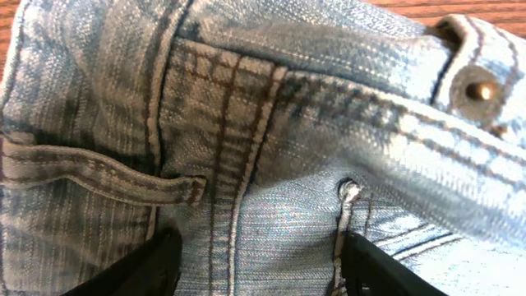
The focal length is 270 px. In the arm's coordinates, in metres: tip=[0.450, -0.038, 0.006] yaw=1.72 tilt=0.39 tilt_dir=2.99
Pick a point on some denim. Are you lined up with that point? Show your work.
Denim: pixel (255, 123)
Where the gripper would land: (261, 242)
Error right in the picture: about -0.004 m
Error up in the picture: about 0.042 m
Picture right, in the arm's axes = (cos(yaw), sin(yaw)) = (cos(1.72), sin(1.72)) = (-0.149, 0.989)
Picture up, in the arm's axes = (-sin(yaw), cos(yaw)) = (-0.989, -0.149)
Move = error right * picture right + error up * picture up = -0.004 * (-0.149, 0.989) + 0.042 * (-0.989, -0.149) = (-0.041, -0.010) m
Target = tip + move = (0.450, -0.038) + (-0.041, -0.010) = (0.409, -0.048) m
Length of the move = sqrt((-0.041)^2 + (-0.010)^2) = 0.042 m
Lined up (within 0.02 m)? 0.042 >= 0.02, so no
